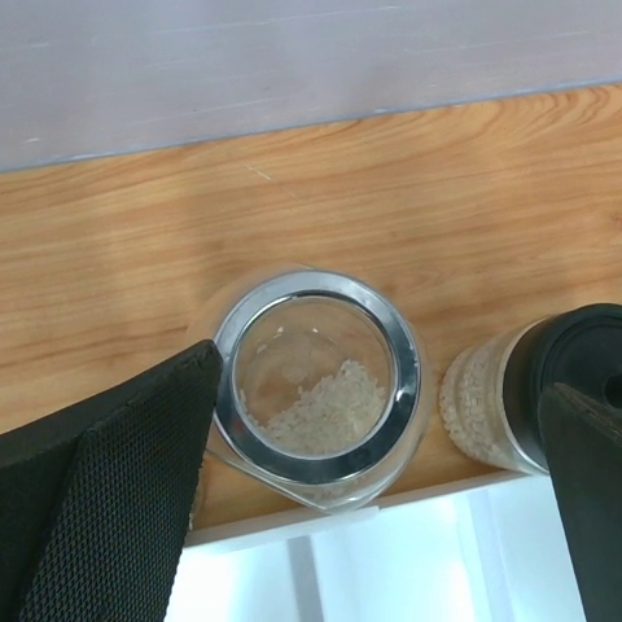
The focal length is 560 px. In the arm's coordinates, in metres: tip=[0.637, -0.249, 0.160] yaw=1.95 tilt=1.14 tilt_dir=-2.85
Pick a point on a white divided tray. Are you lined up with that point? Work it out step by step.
White divided tray: at (416, 557)
Going straight down, the gripper lands at: (360, 399)
Error right in the picture ~ 0.042 m
Error up in the picture ~ -0.064 m
Picture right, in the arm's axes = (cos(yaw), sin(yaw)) = (cos(1.95), sin(1.95)) = (-0.370, 0.929)
Picture up, in the arm's axes = (-sin(yaw), cos(yaw)) = (-0.929, -0.370)
Move = error right * picture right + error up * picture up = 0.042 * (-0.370, 0.929) + (-0.064) * (-0.929, -0.370) = (0.044, 0.063) m
Target = tip + move = (0.637, -0.249) + (0.044, 0.063) = (0.681, -0.186) m
Distance to move = sqrt(0.044**2 + 0.063**2) = 0.077 m
Lined up (within 0.02 m)? 0.077 >= 0.02, so no
